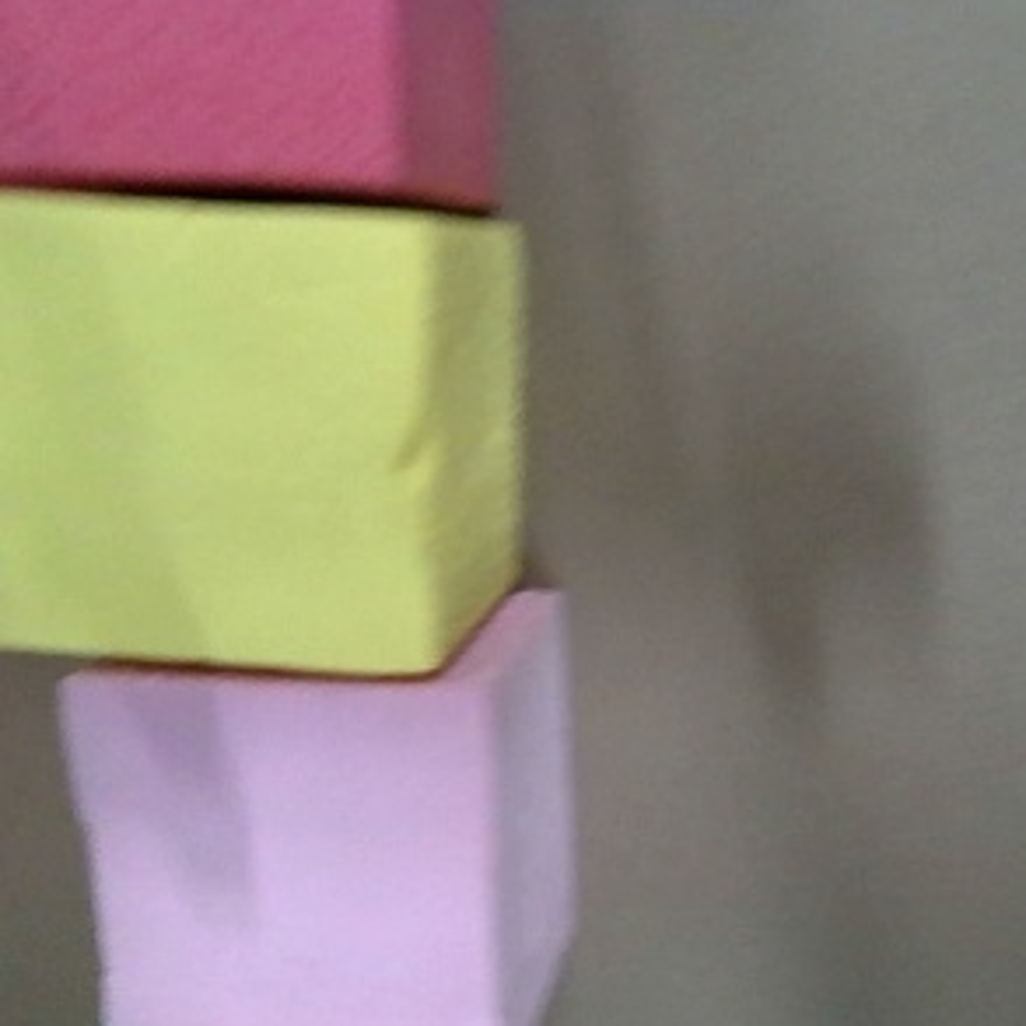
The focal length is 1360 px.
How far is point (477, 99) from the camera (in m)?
0.200
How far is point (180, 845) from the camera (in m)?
0.186
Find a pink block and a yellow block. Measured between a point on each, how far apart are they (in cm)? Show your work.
Pink block: at (330, 859), depth ≈ 18.5 cm
Yellow block: at (236, 418), depth ≈ 16.9 cm
Offset in the image plane ≈ 5.8 cm
Depth offset = 18.5 − 16.9 = 1.6 cm
Straight-line distance = √(offset in the image plane² + depth offset²) = √(5.8² + 1.6²) = 6.0 cm
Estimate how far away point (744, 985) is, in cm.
24.9
